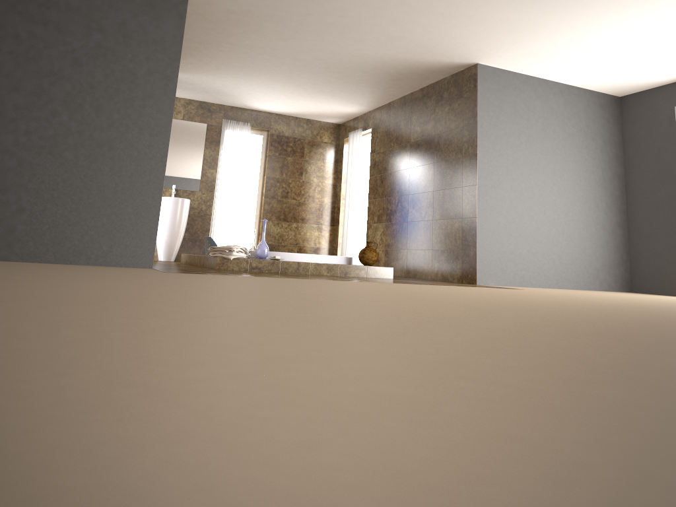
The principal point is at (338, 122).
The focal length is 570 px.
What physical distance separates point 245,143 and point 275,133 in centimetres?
55

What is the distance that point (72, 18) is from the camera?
4.88m

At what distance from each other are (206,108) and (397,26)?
14.3 ft

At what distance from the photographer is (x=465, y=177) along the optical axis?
21.5ft

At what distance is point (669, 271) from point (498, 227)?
2.13 meters

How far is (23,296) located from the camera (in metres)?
1.72

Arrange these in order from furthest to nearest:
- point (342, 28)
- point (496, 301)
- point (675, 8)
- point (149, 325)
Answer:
point (342, 28) > point (675, 8) > point (496, 301) > point (149, 325)

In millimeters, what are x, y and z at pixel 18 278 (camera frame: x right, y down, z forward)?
(-1385, 680, 2476)

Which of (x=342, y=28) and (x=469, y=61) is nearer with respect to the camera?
(x=342, y=28)

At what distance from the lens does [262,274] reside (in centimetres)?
492

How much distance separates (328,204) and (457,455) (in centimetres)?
924

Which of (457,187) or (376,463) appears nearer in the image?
(376,463)

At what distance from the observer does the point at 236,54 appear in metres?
6.89

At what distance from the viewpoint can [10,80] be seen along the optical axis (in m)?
4.60

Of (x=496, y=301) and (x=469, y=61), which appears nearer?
(x=496, y=301)

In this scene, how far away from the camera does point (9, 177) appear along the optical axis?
4.46 m

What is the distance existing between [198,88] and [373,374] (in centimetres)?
793

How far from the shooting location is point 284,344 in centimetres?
109

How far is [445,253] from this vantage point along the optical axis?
666 centimetres

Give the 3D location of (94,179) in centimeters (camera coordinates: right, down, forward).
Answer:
(-201, 47, 472)

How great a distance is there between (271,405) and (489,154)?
20.1ft

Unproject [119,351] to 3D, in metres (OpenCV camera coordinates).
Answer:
(-0.35, 0.37, 0.91)

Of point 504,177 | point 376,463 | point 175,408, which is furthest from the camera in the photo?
point 504,177
